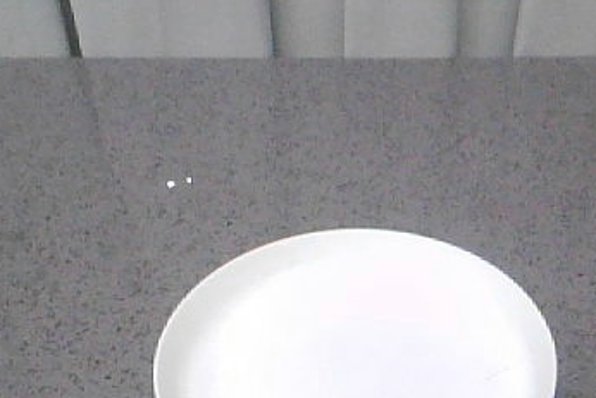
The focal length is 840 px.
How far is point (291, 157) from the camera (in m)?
0.560
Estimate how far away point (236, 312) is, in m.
0.433
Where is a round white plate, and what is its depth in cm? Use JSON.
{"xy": [326, 326], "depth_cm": 43.3}
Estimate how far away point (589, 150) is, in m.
0.561
